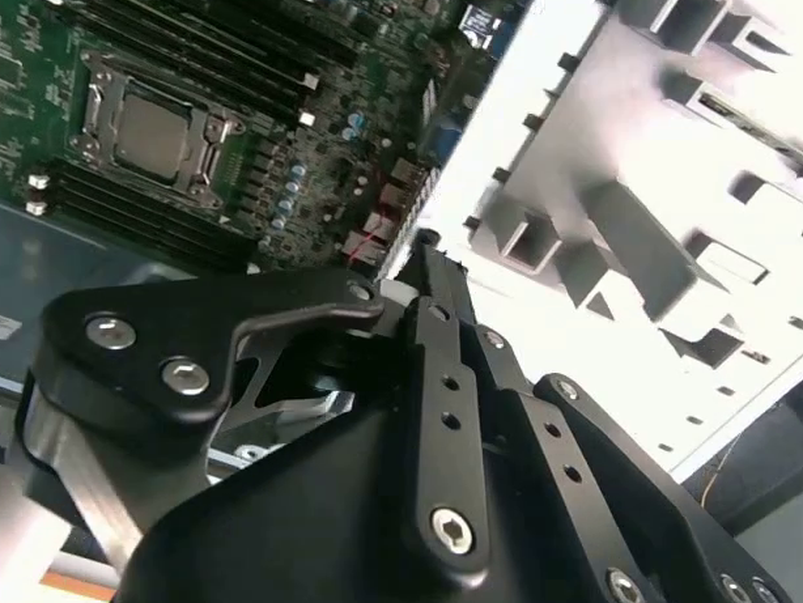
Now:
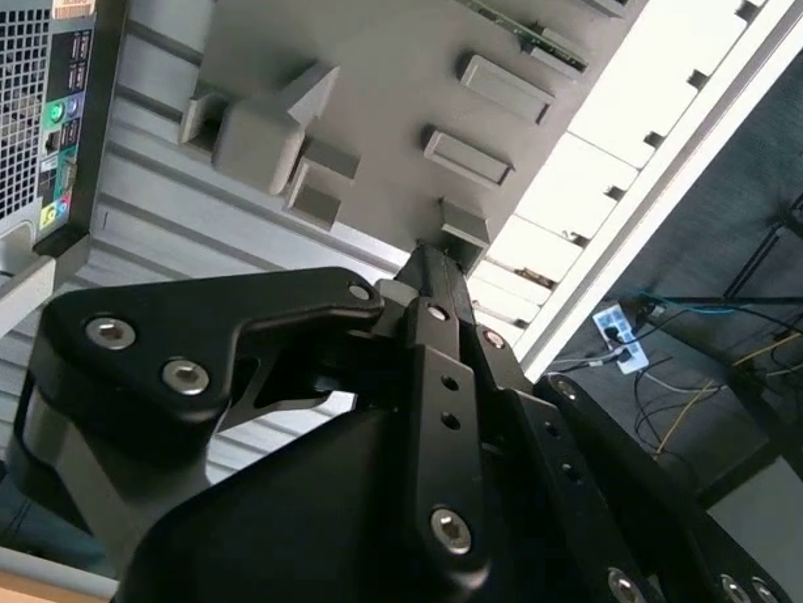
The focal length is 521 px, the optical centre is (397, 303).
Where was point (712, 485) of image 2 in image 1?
[761, 498]
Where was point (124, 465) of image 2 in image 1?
on the gripper
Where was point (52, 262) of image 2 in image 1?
hidden
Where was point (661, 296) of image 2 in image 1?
hidden
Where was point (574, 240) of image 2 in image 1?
[793, 321]
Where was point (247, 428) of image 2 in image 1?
hidden
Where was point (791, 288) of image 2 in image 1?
out of view
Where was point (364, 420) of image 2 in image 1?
on the gripper
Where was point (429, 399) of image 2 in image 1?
on the gripper
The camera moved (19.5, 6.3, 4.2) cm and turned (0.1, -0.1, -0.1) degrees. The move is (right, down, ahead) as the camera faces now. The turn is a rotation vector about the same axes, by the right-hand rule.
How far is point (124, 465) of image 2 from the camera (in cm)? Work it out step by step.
Same point in image 1: it moves with the camera, so can't triangulate
Depth by eye ≈ 7.0 cm
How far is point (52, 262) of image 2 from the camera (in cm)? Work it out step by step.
Same point in image 1: hidden, so can't triangulate
Depth by eye ≈ 32.6 cm
